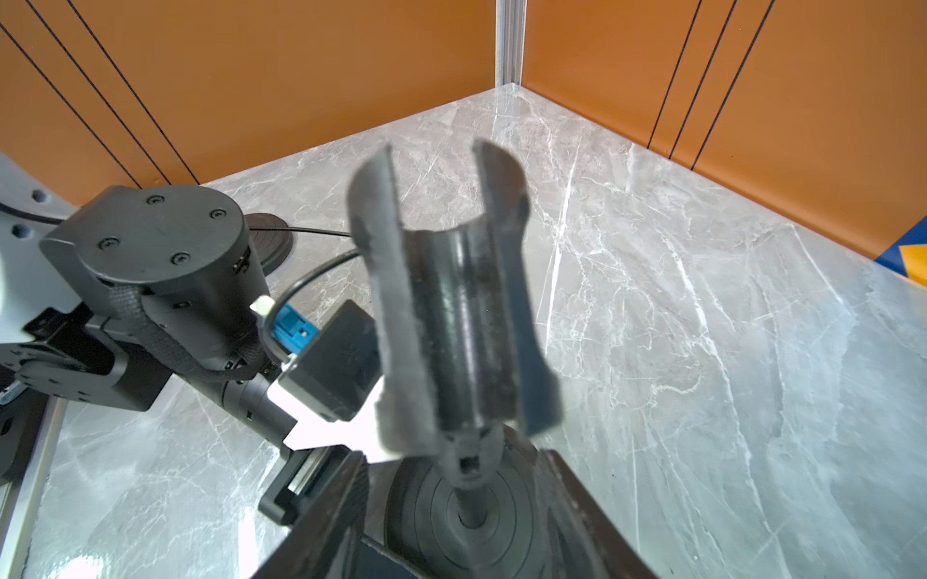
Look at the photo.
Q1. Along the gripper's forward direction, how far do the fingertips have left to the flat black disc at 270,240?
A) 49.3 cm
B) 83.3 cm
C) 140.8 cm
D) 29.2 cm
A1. D

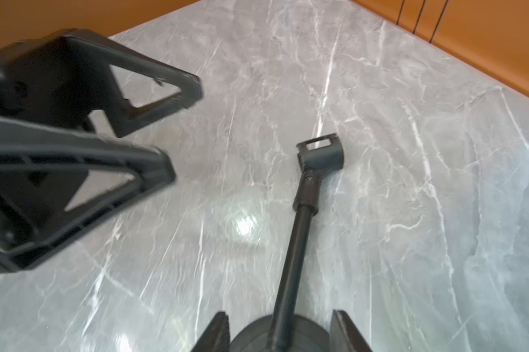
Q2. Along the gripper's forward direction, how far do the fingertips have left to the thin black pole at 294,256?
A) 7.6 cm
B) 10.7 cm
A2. B

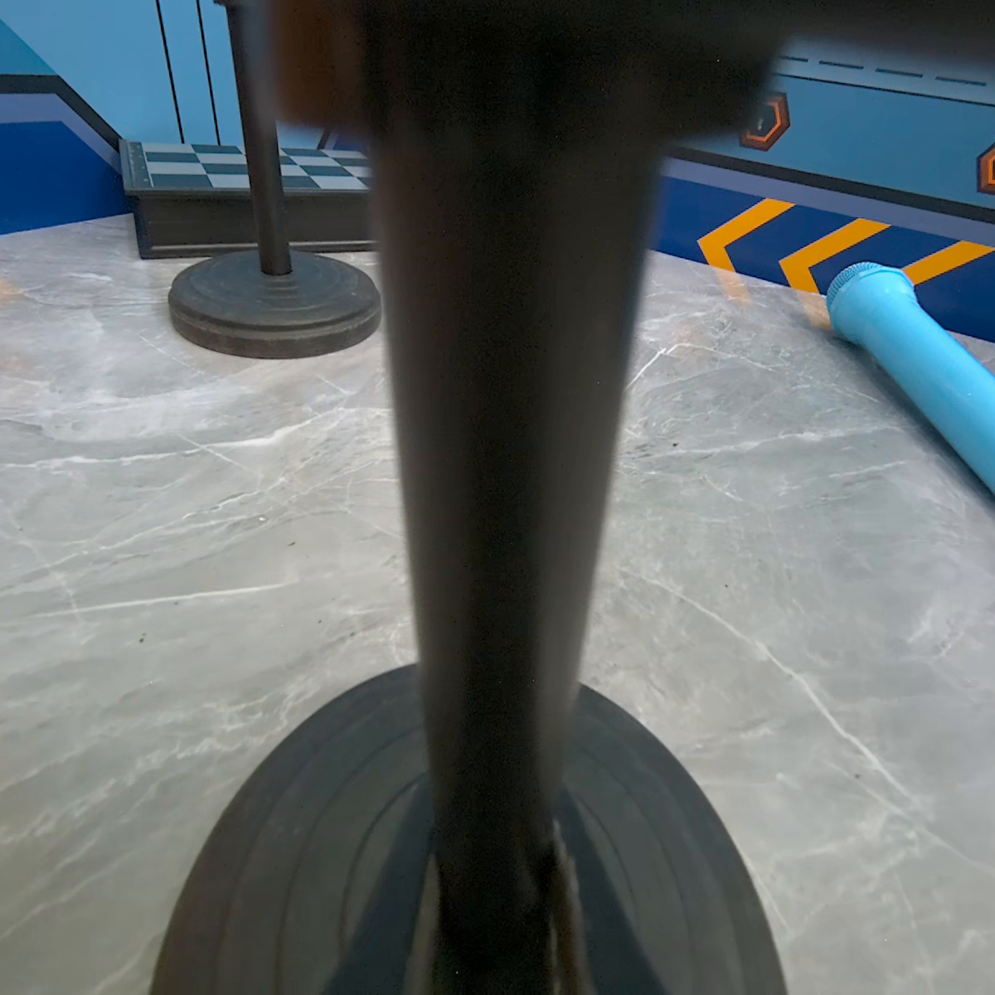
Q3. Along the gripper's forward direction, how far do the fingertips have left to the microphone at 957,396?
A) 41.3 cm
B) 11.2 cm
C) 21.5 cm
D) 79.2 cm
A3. C

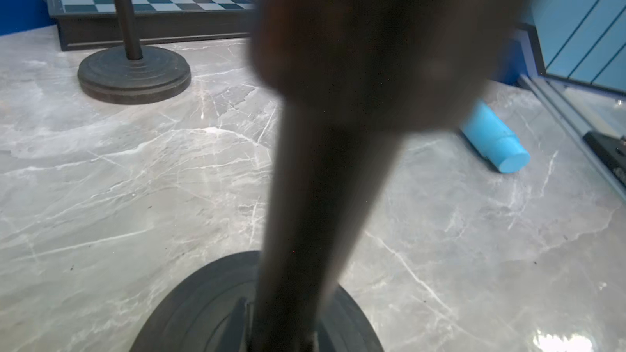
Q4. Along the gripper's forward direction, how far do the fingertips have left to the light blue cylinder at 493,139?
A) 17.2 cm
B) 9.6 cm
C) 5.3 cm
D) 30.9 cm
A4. A

